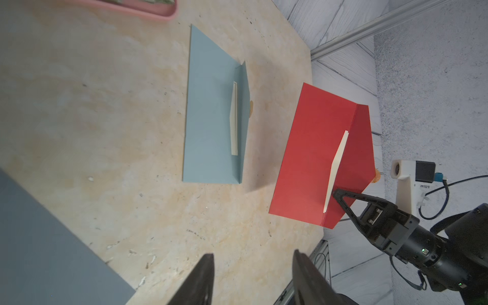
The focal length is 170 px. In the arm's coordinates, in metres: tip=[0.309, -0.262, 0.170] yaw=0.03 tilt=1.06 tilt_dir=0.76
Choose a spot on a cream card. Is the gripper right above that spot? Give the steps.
Cream card: pixel (335, 168)
Spot straight below the gripper: (137, 225)
Gap right in the image ~ 0.237 m
Gap up in the image ~ 0.068 m
Image right, in the arm's axes = (cos(yaw), sin(yaw)) = (cos(0.03), sin(0.03)) = (1.000, 0.030)
Image up, in the arm's axes = (-sin(yaw), cos(yaw)) = (-0.030, 1.000)
Move = gap right * image right + gap up * image up = 0.237 * (1.000, 0.030) + 0.068 * (-0.030, 1.000) = (0.235, 0.075) m
Target = tip + move = (0.309, -0.262) + (0.235, 0.075) = (0.544, -0.187) m
Distance to move = sqrt(0.235**2 + 0.075**2) = 0.247 m
Lined up (within 0.02 m)? 0.247 >= 0.02, so no
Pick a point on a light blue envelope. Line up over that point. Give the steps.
Light blue envelope: pixel (211, 119)
Spot straight below the gripper: (137, 225)
Gap right in the image ~ 0.091 m
Gap up in the image ~ 0.139 m
Image right, in the arm's axes = (cos(yaw), sin(yaw)) = (cos(0.03), sin(0.03)) = (1.000, 0.030)
Image up, in the arm's axes = (-sin(yaw), cos(yaw)) = (-0.030, 1.000)
Move = gap right * image right + gap up * image up = 0.091 * (1.000, 0.030) + 0.139 * (-0.030, 1.000) = (0.087, 0.142) m
Target = tip + move = (0.309, -0.262) + (0.087, 0.142) = (0.396, -0.120) m
Distance to move = sqrt(0.087**2 + 0.142**2) = 0.167 m
Already lined up (within 0.02 m)? 0.167 >= 0.02, so no
